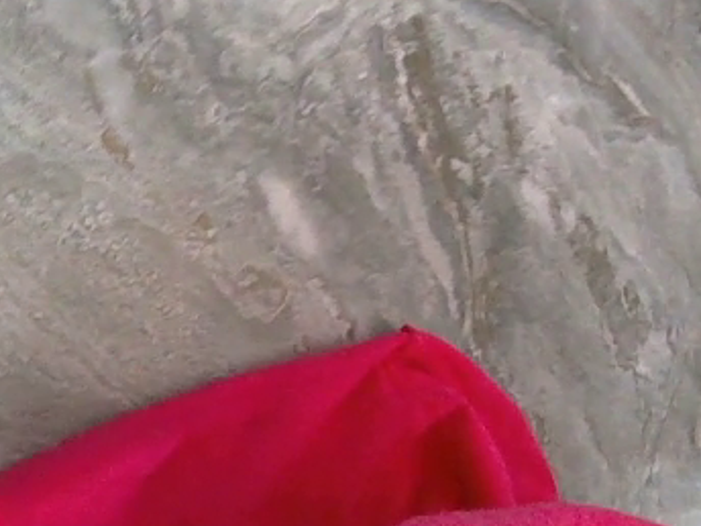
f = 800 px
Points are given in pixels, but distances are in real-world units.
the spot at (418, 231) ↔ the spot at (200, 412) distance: 12.0 cm
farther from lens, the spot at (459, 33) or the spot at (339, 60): the spot at (459, 33)
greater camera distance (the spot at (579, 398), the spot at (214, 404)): the spot at (579, 398)
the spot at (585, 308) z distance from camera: 41.0 cm
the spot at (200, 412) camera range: 21.4 cm
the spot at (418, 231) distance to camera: 30.0 cm
